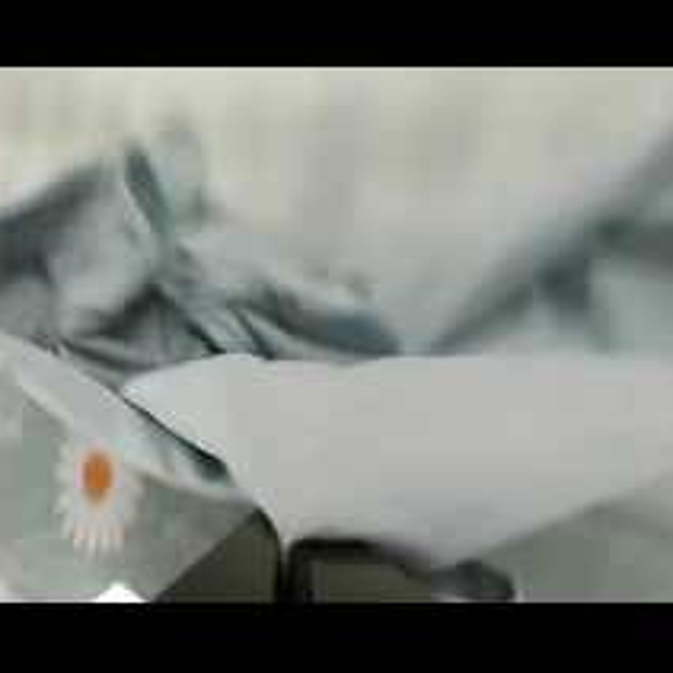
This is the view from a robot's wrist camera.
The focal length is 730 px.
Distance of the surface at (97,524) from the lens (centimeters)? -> Approx. 60.2 cm.
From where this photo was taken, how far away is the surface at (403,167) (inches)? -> Approx. 17.5 in.
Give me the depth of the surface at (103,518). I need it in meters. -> Approx. 0.599 m.
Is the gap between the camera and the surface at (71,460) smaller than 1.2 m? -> Yes.
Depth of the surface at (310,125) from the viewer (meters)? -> Approx. 0.484 m.
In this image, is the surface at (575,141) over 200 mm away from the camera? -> Yes.
